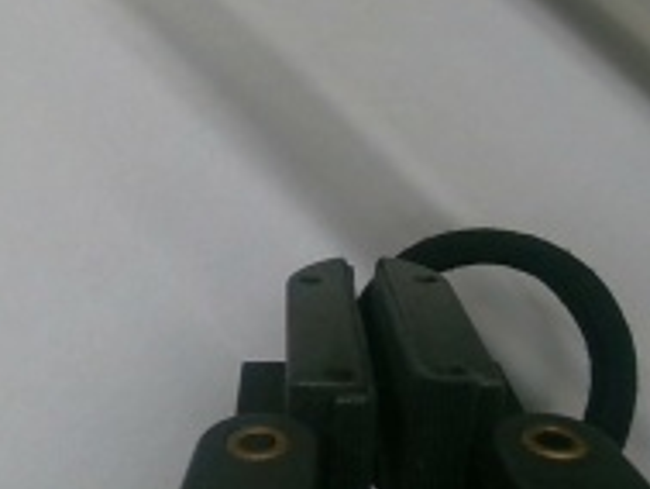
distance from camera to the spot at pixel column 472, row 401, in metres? 0.074 m
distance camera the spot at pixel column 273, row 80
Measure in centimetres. 15.1 cm
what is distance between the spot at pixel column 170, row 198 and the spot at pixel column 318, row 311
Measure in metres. 0.056 m
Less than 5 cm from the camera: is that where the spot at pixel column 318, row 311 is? Nope
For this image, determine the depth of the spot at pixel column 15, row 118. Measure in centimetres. 14.1 cm
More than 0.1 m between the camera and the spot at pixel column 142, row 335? Yep
